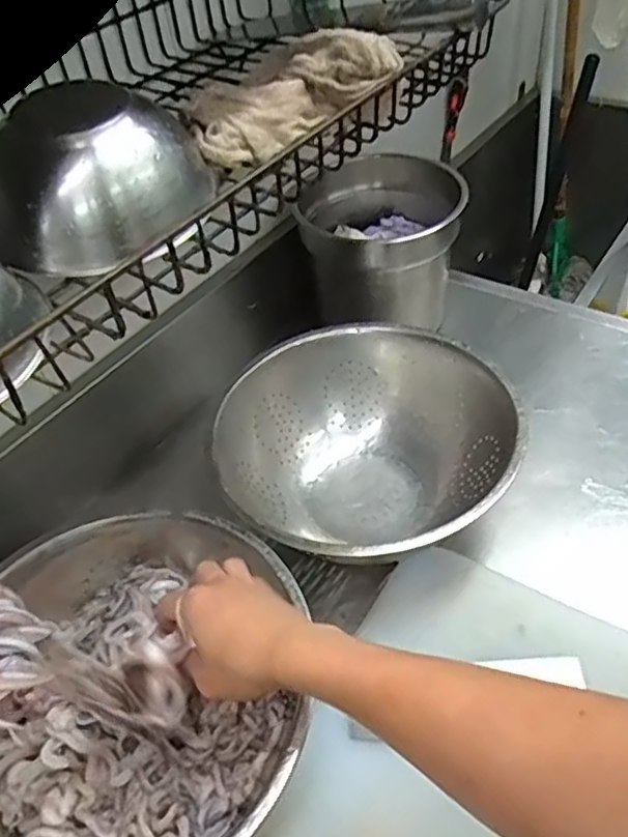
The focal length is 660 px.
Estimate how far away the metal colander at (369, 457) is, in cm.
74.9
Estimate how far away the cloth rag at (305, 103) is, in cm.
52.7
